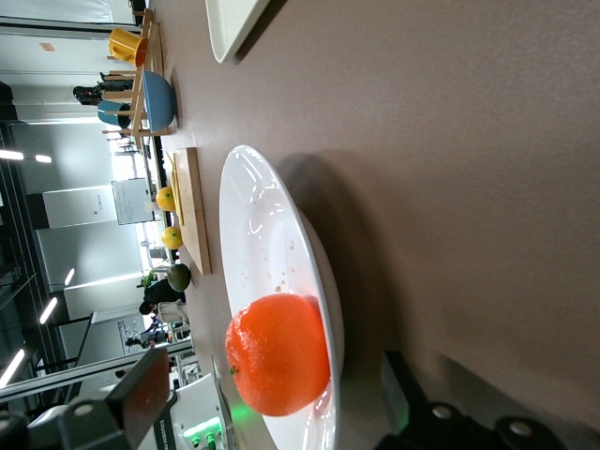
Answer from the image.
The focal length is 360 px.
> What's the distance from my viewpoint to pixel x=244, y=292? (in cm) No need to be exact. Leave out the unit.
34
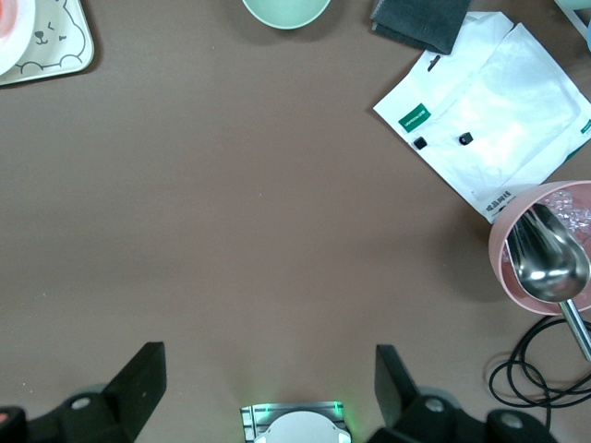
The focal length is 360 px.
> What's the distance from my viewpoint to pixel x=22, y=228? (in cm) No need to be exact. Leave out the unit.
56
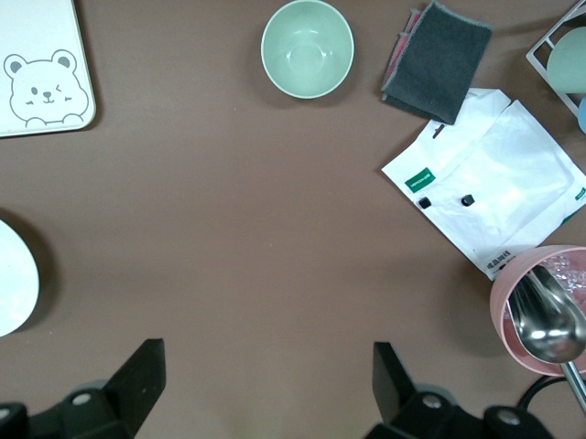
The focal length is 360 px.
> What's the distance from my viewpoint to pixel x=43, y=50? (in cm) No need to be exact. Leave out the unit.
50
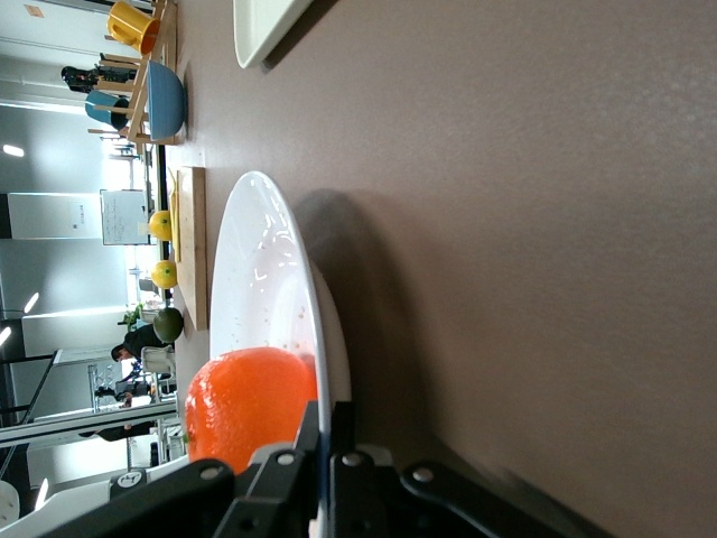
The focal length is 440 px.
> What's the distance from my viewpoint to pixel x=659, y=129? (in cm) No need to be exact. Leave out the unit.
8
